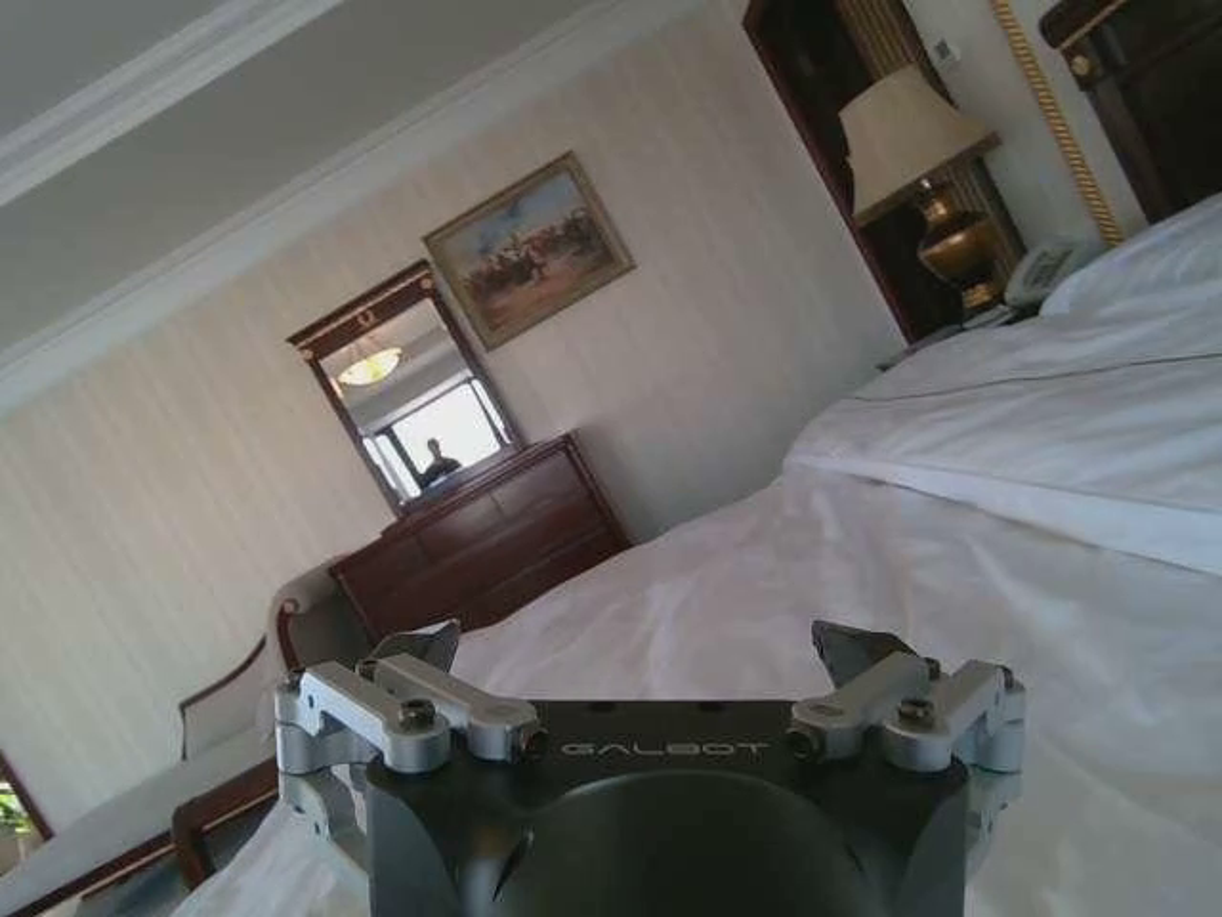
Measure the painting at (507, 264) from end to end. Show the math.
Real span ≈ 79.6 cm
Endpoints: (454, 296), (602, 209)
Span in pixels = sqrt((602 - 454)^2 + (296 - 209)^2) = 172 px
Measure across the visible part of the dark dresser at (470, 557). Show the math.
Real span ≈ 112.0 cm
Endpoints: (364, 618), (596, 486)
Span in pixels = sqrt((596 - 364)^2 + (618 - 486)^2) = 267 px
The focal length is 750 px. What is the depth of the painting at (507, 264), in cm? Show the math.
Distance from the camera = focal length * real span / span in pixels = 750 * 79.6 / 172 = 347.1 cm
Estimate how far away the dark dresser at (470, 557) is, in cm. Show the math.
Distance from the camera = focal length * real span / span in pixels = 750 * 112.0 / 267 = 314.6 cm
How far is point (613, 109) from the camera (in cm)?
341.4
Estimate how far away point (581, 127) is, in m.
3.423
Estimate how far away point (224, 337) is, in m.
3.516
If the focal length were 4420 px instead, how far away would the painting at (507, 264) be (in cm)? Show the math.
Distance from the camera = focal length * real span / span in pixels = 4420 * 79.6 / 172 = 2045.5 cm
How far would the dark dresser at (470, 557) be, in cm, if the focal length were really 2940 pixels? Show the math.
Distance from the camera = focal length * real span / span in pixels = 2940 * 112.0 / 267 = 1233.3 cm
